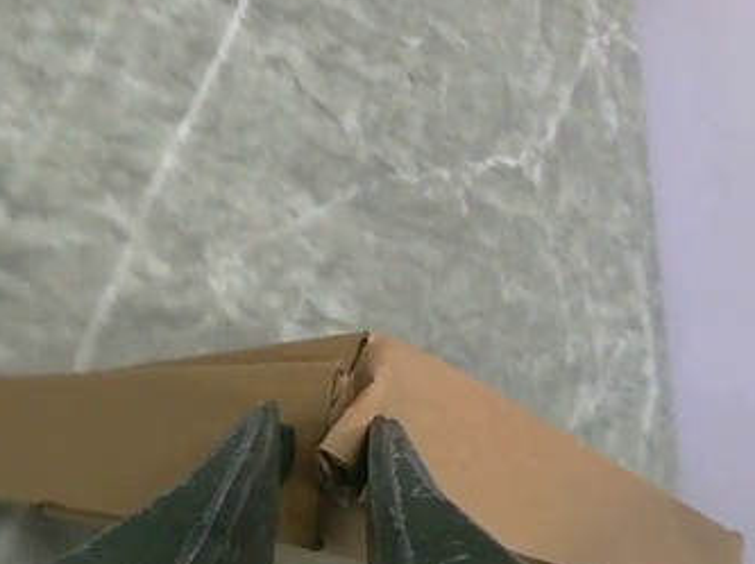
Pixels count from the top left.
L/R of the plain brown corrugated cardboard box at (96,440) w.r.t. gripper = Left.
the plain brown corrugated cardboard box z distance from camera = 18.6 cm.
